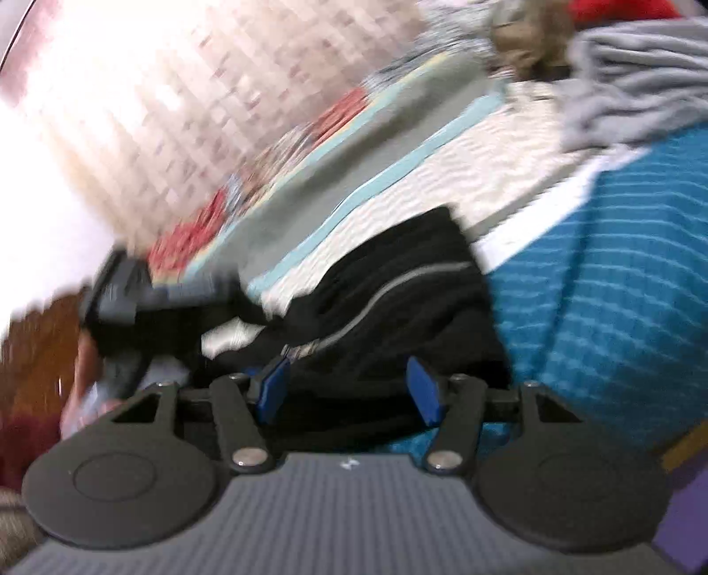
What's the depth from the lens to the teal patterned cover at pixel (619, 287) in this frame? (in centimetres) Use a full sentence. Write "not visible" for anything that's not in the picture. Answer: From the lens, the teal patterned cover at pixel (619, 287) is about 11.7 centimetres away.
